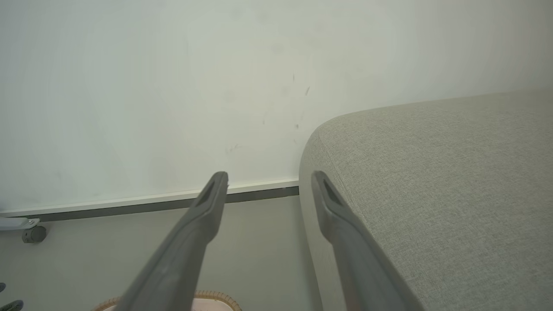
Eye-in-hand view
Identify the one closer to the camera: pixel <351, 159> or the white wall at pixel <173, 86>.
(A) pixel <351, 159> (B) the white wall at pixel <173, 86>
A
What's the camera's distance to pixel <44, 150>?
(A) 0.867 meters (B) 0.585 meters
B
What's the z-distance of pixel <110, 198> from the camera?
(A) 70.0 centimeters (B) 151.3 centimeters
A
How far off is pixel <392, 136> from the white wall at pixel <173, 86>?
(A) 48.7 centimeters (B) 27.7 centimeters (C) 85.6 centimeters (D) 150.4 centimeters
A
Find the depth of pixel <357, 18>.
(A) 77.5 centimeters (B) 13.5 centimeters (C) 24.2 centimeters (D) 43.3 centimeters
D
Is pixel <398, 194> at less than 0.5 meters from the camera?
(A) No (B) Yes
B
